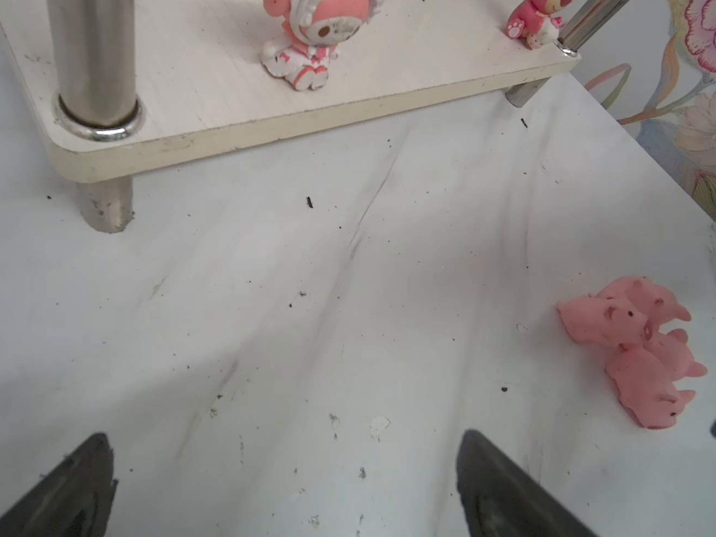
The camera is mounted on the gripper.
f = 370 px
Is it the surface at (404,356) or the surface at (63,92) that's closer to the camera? The surface at (63,92)
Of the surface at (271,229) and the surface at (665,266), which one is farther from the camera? The surface at (665,266)
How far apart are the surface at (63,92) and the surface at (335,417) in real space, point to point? Around 17.2 centimeters
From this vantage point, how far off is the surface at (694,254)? Around 48.7 centimeters
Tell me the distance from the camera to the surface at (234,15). Around 18.5 centimeters
